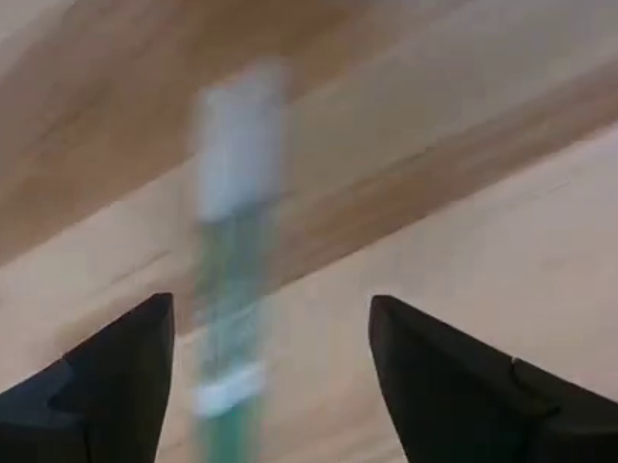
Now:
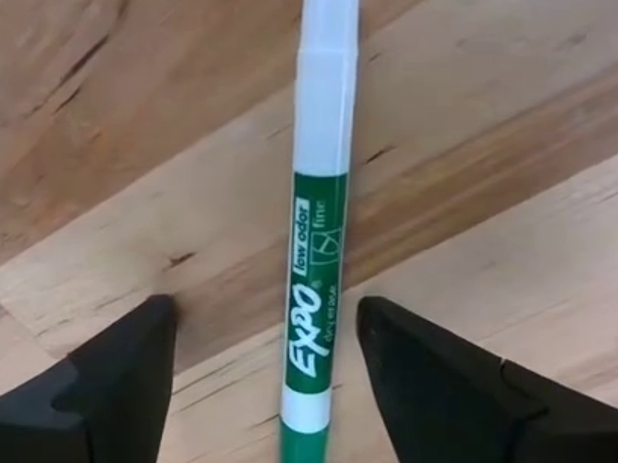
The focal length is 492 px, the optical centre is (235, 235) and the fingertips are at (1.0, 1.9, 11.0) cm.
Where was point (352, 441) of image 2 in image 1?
[283, 408]
